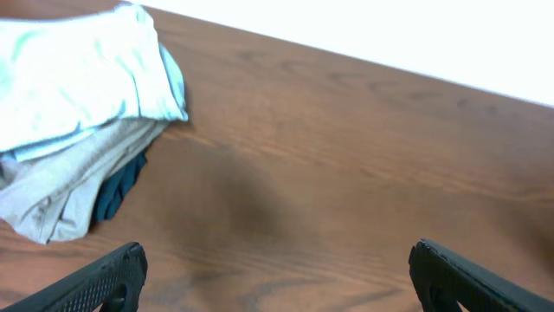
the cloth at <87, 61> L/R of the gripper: left
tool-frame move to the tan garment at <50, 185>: 24.5 cm left, 8.6 cm down, 18.2 cm forward
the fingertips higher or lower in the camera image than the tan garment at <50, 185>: lower
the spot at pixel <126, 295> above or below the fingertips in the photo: below
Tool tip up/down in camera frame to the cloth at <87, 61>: up
